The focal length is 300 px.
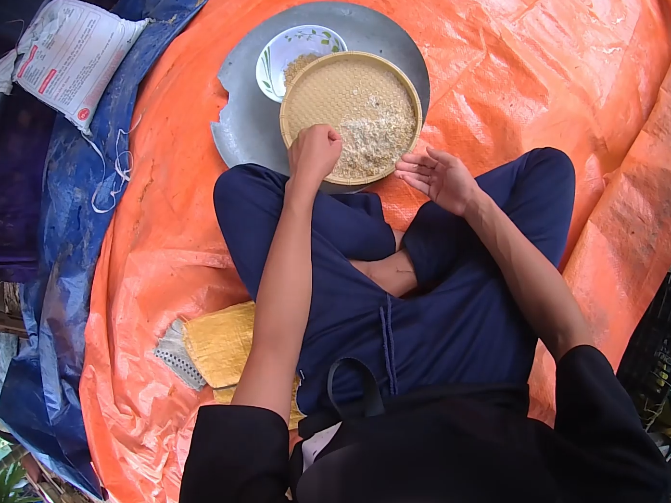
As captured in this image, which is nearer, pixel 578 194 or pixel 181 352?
pixel 578 194

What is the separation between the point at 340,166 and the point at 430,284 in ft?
0.92

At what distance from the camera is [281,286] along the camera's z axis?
15.29 inches

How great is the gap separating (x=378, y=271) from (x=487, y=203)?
223 mm

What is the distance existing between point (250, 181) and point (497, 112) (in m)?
0.53

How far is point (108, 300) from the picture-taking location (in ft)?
2.41

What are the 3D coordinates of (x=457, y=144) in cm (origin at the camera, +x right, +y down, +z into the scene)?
(26.3, -23.4, 57.6)

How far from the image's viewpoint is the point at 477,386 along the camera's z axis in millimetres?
315

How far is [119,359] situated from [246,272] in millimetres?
711

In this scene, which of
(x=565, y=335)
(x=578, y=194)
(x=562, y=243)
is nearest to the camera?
(x=565, y=335)

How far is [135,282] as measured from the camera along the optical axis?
2.255 feet

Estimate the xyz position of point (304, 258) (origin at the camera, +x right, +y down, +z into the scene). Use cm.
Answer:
(-4.4, 1.0, 41.7)

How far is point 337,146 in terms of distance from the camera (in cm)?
47.3

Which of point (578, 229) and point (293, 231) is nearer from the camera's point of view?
point (293, 231)

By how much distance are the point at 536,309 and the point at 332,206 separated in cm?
39.0

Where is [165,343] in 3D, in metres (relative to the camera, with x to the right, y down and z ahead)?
(-0.456, 0.242, 0.668)

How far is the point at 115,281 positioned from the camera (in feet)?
2.39

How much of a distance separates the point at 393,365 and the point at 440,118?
0.51m

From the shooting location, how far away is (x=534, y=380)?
1.299 feet

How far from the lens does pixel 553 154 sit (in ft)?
1.29

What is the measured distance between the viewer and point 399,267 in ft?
1.67

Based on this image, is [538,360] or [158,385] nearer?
[538,360]

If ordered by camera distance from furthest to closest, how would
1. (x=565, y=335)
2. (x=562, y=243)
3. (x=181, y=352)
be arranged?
(x=181, y=352) > (x=562, y=243) > (x=565, y=335)
